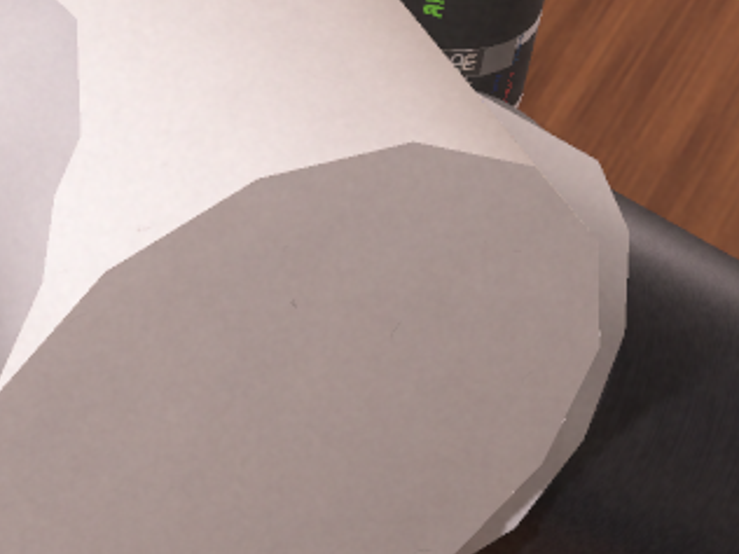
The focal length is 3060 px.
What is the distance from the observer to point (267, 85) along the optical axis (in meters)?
0.409

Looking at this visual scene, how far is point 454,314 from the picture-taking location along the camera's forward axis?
43.3cm

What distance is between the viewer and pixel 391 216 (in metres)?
0.412

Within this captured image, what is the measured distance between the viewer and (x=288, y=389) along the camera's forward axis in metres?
0.426

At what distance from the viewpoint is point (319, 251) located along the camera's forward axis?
409mm
